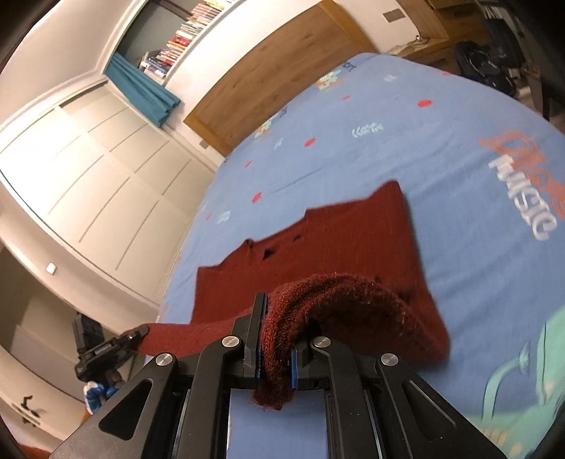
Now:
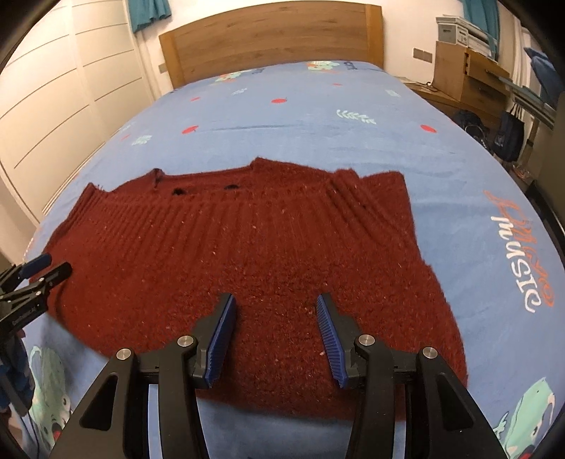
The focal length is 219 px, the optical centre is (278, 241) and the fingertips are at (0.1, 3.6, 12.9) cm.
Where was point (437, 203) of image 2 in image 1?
[435, 183]
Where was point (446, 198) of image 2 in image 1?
[443, 173]
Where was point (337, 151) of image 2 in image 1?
[359, 175]
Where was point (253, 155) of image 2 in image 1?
[304, 207]
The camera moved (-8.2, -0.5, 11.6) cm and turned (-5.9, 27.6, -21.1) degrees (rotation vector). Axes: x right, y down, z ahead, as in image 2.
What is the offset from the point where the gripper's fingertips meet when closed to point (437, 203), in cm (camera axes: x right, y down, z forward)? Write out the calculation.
Match in image 1: (435, 183)
Lens distortion: large, but it has little effect on this depth
Without the rotation = (435, 183) rotated by (5.9, -27.6, 21.1) degrees = (324, 205)
Parallax in x = 324 - 437 = -113 px
Pixels from centre = 324 - 278 = 46 px
Depth = (focal length * move right - pixels from centre * move ahead) / parallax = (219 * (-8.2) - 46 * 11.6) / (-113) = (-1795.8 - 533.6) / (-113) = -2329.4 / (-113) = 20.6 cm
Right of the camera ≈ 18.8 cm
Down from the camera ≈ -4.5 cm
From the fingertips = (right, down, depth) - fingertips = (18.8, -4.5, 20.6) - (0.1, 3.6, 12.9) = (18.7, -8.1, 7.7) cm
Between the fingers? no
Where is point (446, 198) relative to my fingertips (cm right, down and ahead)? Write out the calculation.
Match in image 1: (443, 173)
Lens distortion: large, but it has little effect on this depth
Without the rotation = (443, 173) rotated by (5.9, -27.6, 21.1) degrees = (331, 200)
Parallax in x = 331 - 446 = -115 px
Pixels from centre = 331 - 278 = 53 px
Depth = (focal length * move right - pixels from centre * move ahead) / parallax = (219 * (-8.2) - 53 * 11.6) / (-115) = (-1795.8 - 614.8) / (-115) = -2410.6 / (-115) = 21.0 cm
Right of the camera ≈ 21.1 cm
Down from the camera ≈ -5.3 cm
From the fingertips = (right, down, depth) - fingertips = (21.1, -5.3, 21.0) - (0.1, 3.6, 12.9) = (21.0, -8.9, 8.1) cm
Between the fingers? no
